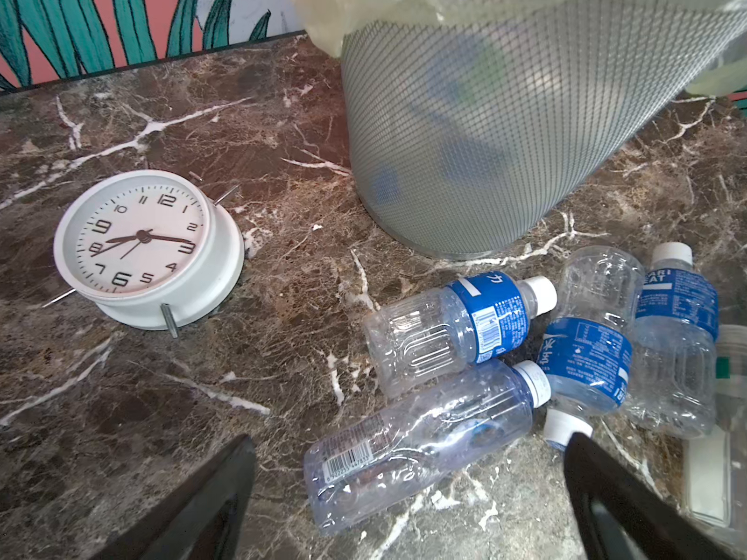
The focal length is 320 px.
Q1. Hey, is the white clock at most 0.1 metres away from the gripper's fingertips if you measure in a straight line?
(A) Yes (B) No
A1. B

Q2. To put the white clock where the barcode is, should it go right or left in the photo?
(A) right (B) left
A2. A

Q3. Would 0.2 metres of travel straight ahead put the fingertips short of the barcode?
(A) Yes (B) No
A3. B

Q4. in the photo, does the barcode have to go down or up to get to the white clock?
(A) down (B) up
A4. B

